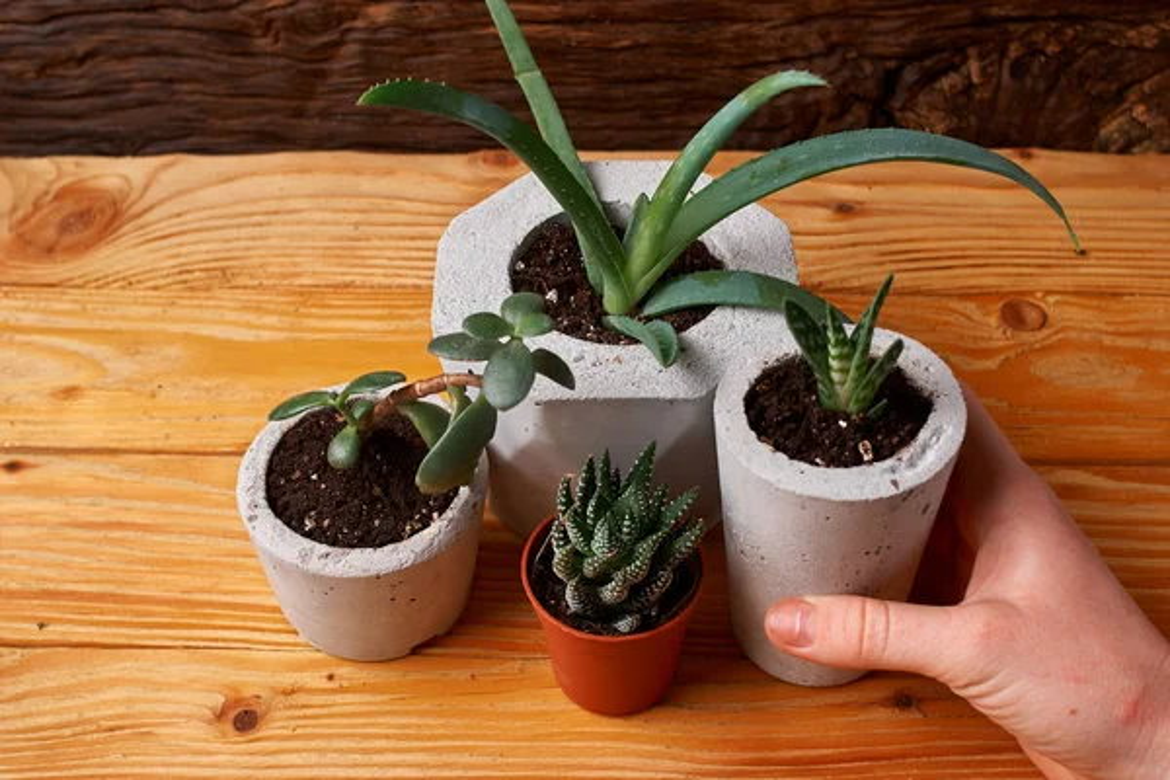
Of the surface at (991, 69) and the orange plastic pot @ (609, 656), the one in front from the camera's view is the orange plastic pot @ (609, 656).
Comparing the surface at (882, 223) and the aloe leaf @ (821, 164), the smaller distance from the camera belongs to the aloe leaf @ (821, 164).
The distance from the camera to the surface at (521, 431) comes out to 0.71 m.
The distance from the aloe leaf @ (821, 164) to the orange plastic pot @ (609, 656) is 0.17 m.
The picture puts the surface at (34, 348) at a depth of 0.80 m.
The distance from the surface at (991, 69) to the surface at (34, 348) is 0.41 m.
